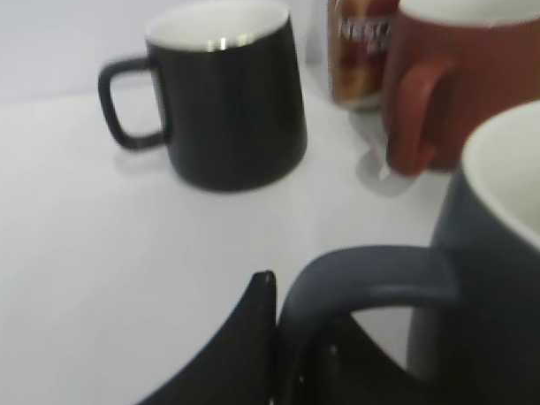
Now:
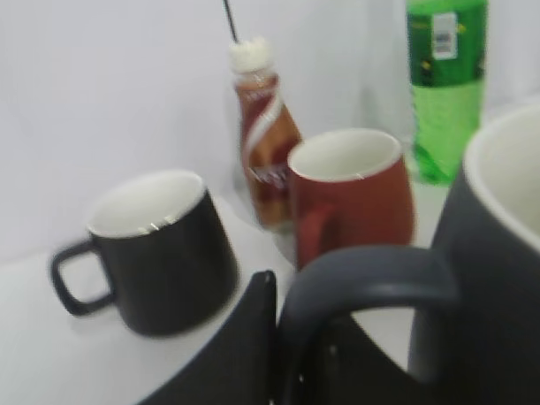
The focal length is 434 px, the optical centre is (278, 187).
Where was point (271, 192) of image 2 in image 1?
[358, 56]
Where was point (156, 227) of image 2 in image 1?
[223, 47]
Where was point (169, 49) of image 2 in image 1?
out of view
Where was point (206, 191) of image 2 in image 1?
[288, 20]
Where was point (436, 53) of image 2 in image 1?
out of view
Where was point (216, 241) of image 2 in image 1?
[289, 90]
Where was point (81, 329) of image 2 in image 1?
[128, 168]
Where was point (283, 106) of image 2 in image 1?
out of view
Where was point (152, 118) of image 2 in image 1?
out of view
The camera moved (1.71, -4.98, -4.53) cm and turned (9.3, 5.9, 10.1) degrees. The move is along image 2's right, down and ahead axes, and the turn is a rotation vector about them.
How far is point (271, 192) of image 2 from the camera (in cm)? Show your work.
In image 1: (358, 56)
Lens distortion: small
Without the rotation = (358, 56) rotated by (-9.3, -5.9, -10.1) degrees = (294, 123)
Shift in y = 123 - 192 = -69 px
Pixels from centre = 123 - 187 = -64 px
Depth = (focal length × move down - pixels from centre × move ahead) / shift = (434 × (-4.98) - (-64) × (-4.53)) / (-69) = (-2161.32 - 289.92) / (-69) = -2451.24 / (-69) = 35.5 cm
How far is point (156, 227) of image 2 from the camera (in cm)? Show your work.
In image 1: (223, 47)
Lens distortion: small
Without the rotation = (223, 47) rotated by (-9.3, -5.9, -10.1) degrees = (162, 135)
Shift in y = 135 - 227 = -92 px
Pixels from centre = 135 - 187 = -52 px
Depth = (focal length × move down - pixels from centre × move ahead) / shift = (434 × (-4.98) - (-52) × (-4.53)) / (-92) = (-2161.32 - 235.56) / (-92) = -2396.88 / (-92) = 26.1 cm
